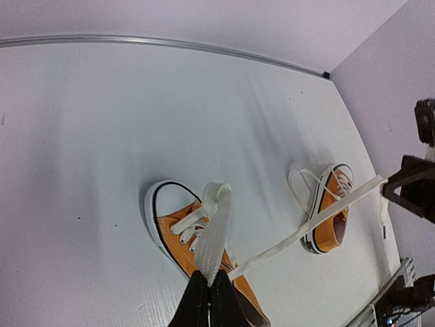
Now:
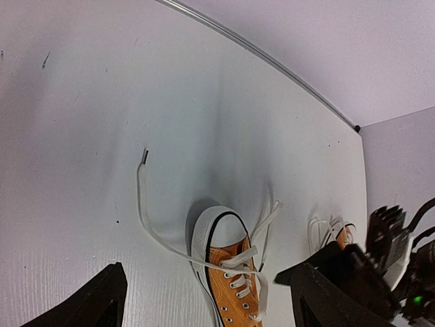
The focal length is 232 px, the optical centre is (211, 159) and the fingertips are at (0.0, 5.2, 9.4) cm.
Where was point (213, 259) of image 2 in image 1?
[164, 228]
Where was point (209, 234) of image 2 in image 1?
[152, 206]
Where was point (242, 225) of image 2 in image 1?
[188, 190]
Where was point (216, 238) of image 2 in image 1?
[160, 208]
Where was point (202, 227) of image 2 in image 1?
[147, 203]
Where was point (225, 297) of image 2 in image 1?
[188, 262]
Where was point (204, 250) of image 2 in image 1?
[153, 222]
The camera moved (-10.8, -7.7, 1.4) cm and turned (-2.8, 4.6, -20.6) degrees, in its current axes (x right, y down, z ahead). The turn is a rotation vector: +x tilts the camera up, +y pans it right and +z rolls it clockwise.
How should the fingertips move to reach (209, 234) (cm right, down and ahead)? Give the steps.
In image 1: (152, 206)
Lens distortion: small
Corrected for the turn = (152, 206) rotated by (2.8, -4.6, 20.6) degrees = (121, 168)
Parallax in x = 121 − 209 = -88 px
Pixels from centre = 121 − 211 = -90 px
Depth = (focal length × move right − pixels from centre × move ahead) / parallax = (232 × (-10.8) − (-90) × 1.4) / (-88) = (-2505.6 − (-126)) / (-88) = -2379.6 / (-88) = 27.0 cm
Right of the camera ≈ -0.3 cm
Down from the camera ≈ 9.0 cm
Offset = (right, down, depth) − fingertips = (-0.3, 9.0, 27.0) − (0.0, 5.2, 9.4) = (-0.3, 3.8, 17.6) cm
Between the fingers? no
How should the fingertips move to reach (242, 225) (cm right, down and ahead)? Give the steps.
In image 1: (188, 190)
Lens distortion: small
Corrected for the turn = (188, 190) rotated by (2.8, -4.6, 20.6) degrees = (162, 166)
Parallax in x = 162 − 242 = -80 px
Pixels from centre = 162 − 211 = -49 px
Depth = (focal length × move right − pixels from centre × move ahead) / parallax = (232 × (-10.8) − (-49) × 1.4) / (-80) = (-2505.6 − (-68.6)) / (-80) = -2437 / (-80) = 30.5 cm
Right of the camera ≈ 4.3 cm
Down from the camera ≈ 8.9 cm
Offset = (right, down, depth) − fingertips = (4.3, 8.9, 30.5) − (0.0, 5.2, 9.4) = (4.3, 3.7, 21.1) cm
Between the fingers? no
